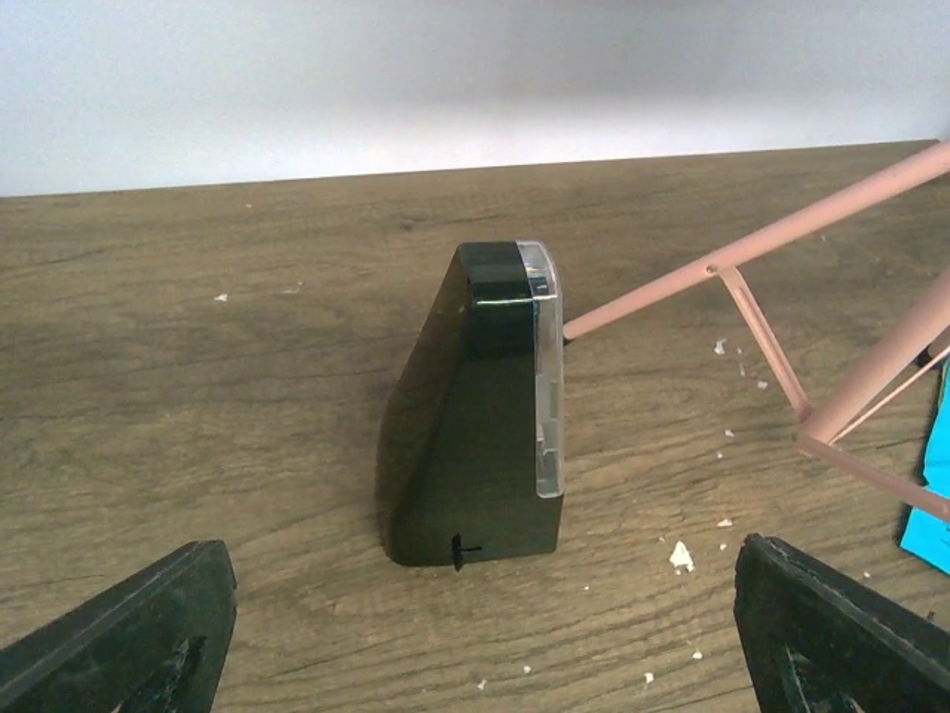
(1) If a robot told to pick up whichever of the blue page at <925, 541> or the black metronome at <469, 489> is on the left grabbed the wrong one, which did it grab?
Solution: The blue page.
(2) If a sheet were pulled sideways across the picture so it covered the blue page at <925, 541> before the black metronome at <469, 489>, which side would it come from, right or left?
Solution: Right.
